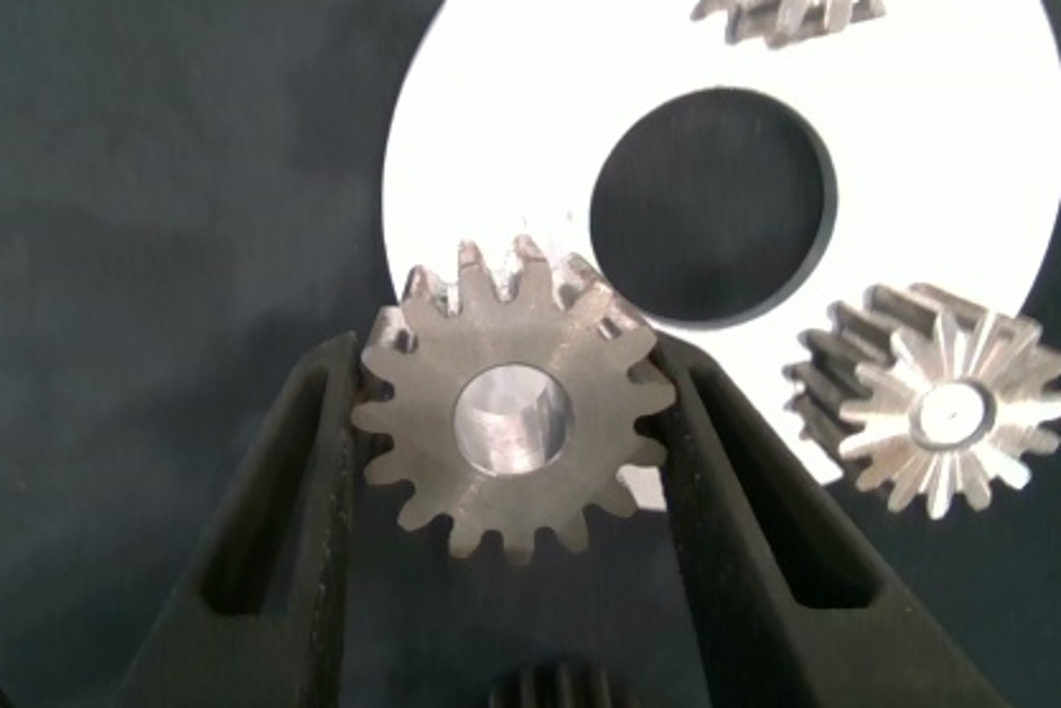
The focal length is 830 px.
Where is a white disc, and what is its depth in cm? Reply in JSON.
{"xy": [568, 44], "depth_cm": 15.9}
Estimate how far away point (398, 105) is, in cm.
16.6
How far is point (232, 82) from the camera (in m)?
0.17
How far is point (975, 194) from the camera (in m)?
0.16
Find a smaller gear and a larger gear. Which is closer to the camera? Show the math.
Smaller gear: at (924, 406), depth ~ 15.1 cm
Larger gear: at (505, 357), depth ~ 10.4 cm
Compare the depths: 10.4 < 15.1
Closer: larger gear
